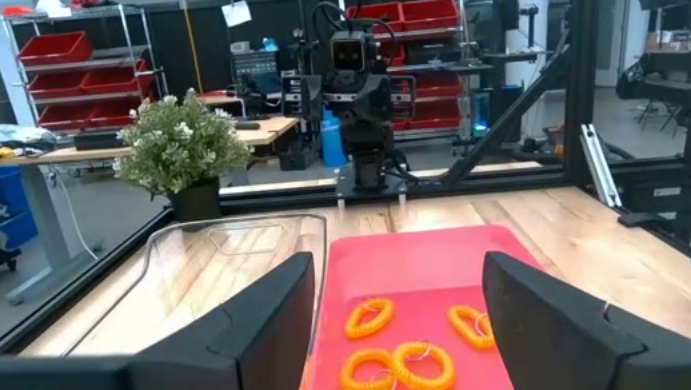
> Which one is more distant from the lens: the spot at <2, 132> or the spot at <238, 349>? Tell me briefly.
The spot at <2, 132> is deeper.
> How far is it from the spot at <120, 259> over to the spot at <238, 349>? I need it in cm. Tell me briefly.
approx 66.8 cm
> Order the spot at <540, 82> and the spot at <346, 326> by distance to the camera: which is closest? Tell me briefly.
That's the spot at <346, 326>.
> Please tell me the depth of the spot at <126, 168> as seen from the camera. I need it in cm. Tell me briefly.
The spot at <126, 168> sits about 66.0 cm away.
